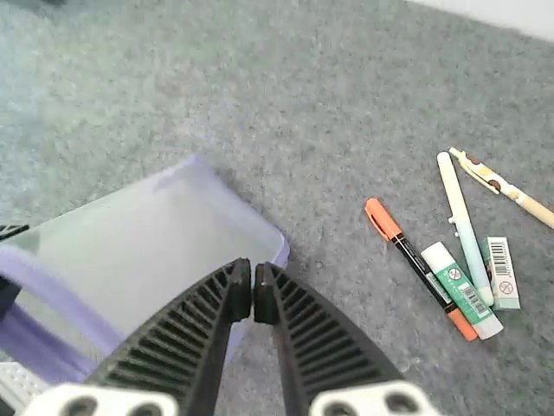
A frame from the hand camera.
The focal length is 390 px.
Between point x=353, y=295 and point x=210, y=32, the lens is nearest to point x=353, y=295.
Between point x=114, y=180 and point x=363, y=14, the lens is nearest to point x=114, y=180.
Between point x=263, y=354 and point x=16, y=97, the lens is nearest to point x=263, y=354.
